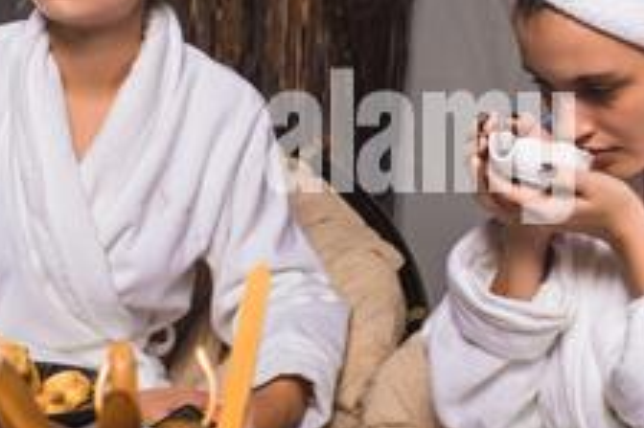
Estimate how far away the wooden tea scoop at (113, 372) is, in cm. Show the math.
Endpoints: (129, 342), (98, 411)
True size: about 3.8 cm
Size in pixels = sqrt((129 - 98)^2 + (411 - 342)^2) = 76 px
Focal length: about 1290 px
Distance = focal length * true size / size in pixels = 1290 * 3.8 / 76 = 64.5 cm
